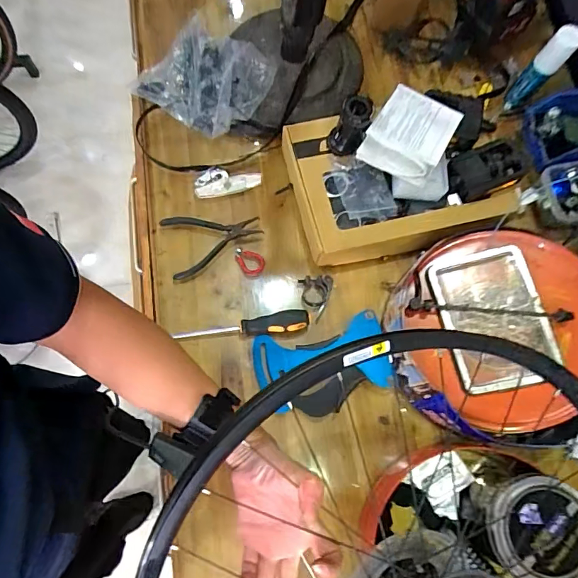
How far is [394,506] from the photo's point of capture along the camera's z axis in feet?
1.905

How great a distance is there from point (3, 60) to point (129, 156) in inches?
19.97

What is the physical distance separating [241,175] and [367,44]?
0.382 metres

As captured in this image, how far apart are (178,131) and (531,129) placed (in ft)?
1.950

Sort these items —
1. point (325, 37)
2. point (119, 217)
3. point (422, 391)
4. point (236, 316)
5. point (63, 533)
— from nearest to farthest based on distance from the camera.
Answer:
point (63, 533), point (422, 391), point (236, 316), point (325, 37), point (119, 217)

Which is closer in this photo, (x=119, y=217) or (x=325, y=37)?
(x=325, y=37)

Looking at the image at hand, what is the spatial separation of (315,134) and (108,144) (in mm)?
1199

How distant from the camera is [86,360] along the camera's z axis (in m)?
0.408

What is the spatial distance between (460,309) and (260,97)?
465 millimetres

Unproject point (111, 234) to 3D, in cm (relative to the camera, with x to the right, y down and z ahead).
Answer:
(-59.6, -18.0, 140.5)

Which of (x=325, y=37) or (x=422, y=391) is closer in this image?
(x=422, y=391)

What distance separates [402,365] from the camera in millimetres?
608

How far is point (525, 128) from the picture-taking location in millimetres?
794

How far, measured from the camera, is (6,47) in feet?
4.585

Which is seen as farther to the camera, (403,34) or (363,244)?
(403,34)

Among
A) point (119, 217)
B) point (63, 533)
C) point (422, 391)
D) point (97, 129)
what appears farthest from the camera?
point (97, 129)

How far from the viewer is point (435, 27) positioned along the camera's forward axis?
831 mm

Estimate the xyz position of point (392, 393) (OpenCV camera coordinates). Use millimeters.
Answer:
(154, 159, 661)

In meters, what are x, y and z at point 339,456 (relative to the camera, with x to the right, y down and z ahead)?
(0.070, 0.239, 0.610)

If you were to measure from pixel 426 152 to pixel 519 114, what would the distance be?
0.323 meters

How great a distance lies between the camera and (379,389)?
25.84 inches

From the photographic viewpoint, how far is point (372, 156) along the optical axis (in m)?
0.659

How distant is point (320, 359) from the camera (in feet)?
1.263
